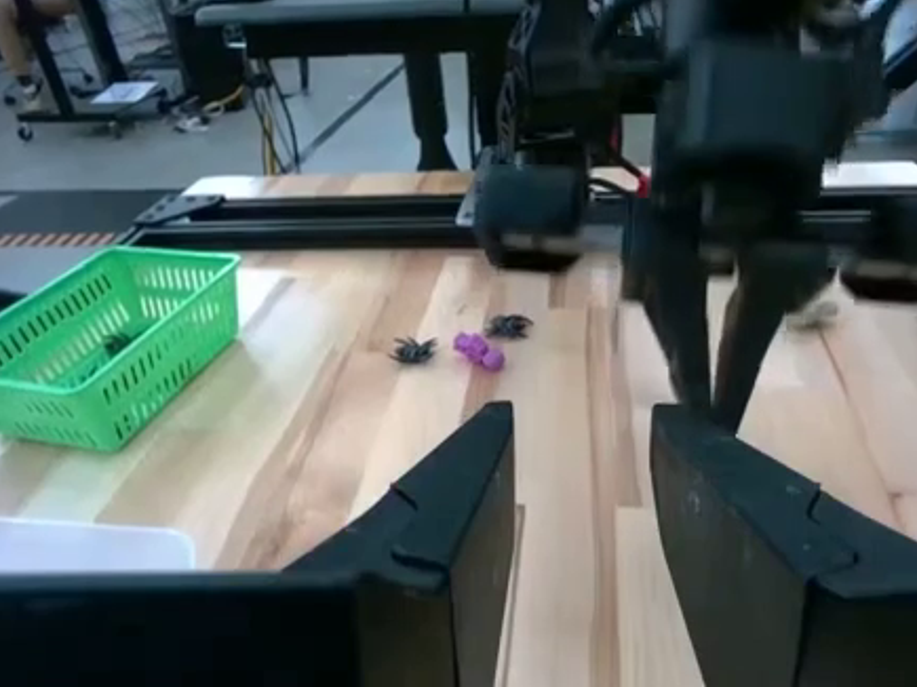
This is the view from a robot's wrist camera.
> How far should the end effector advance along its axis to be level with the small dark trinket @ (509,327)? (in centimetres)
33.8 centimetres
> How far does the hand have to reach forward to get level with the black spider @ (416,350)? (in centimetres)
31.6 centimetres
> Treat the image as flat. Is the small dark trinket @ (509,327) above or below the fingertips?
above
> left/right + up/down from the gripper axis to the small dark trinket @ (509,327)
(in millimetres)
left 21 millimetres, down 113 millimetres
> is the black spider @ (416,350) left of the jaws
yes
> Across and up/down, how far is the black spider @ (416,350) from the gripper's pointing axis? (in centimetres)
left 8.1 centimetres, down 12.0 centimetres
